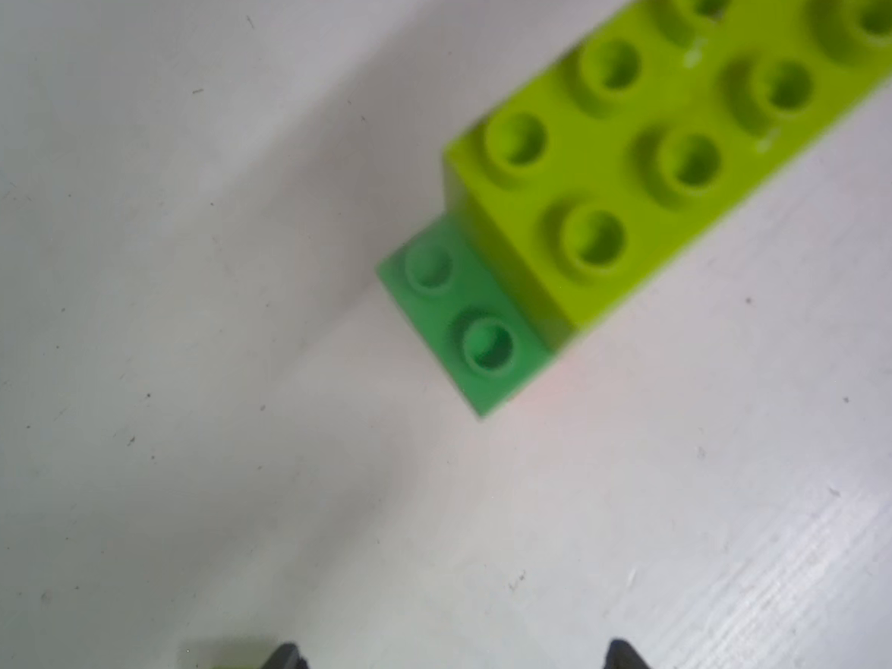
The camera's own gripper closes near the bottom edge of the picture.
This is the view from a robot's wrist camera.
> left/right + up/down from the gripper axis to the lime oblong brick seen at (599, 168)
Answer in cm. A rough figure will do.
2 centimeters right and 8 centimeters up
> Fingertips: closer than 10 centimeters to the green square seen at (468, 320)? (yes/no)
Yes
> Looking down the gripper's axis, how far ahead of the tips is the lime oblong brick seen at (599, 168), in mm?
13 millimeters
